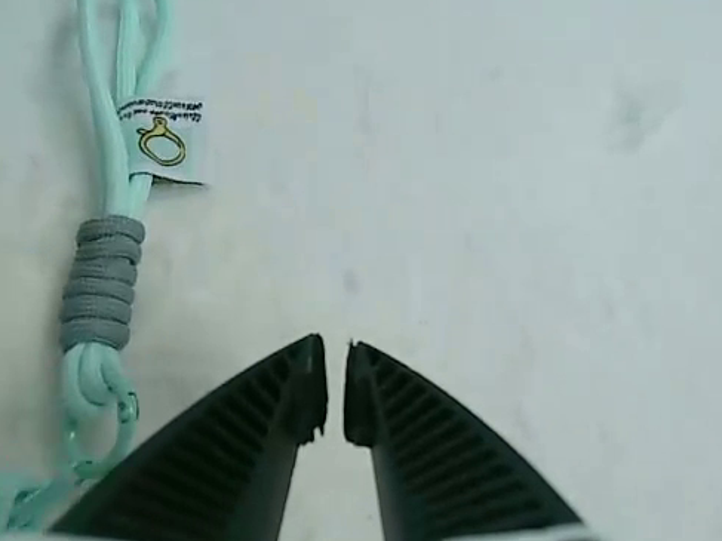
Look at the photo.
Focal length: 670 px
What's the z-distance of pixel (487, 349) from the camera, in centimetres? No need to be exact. 21 centimetres.
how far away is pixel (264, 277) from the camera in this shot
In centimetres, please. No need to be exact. Roughly 21 centimetres.
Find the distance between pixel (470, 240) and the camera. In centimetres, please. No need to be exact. About 23 centimetres.
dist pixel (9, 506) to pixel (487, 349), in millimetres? Close to 137 millimetres.
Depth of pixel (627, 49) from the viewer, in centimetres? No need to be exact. Somewhere near 28 centimetres.
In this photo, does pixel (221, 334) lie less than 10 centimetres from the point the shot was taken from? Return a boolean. false
